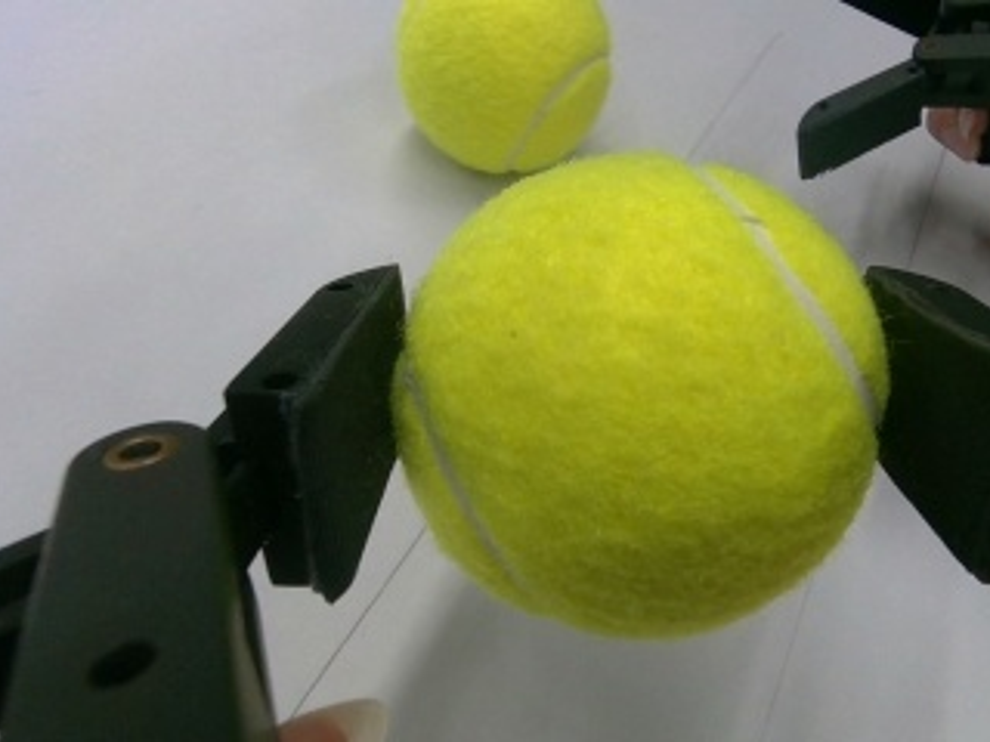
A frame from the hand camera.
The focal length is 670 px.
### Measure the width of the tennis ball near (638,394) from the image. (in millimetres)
62 millimetres

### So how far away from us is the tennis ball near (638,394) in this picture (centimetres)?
7.4 centimetres

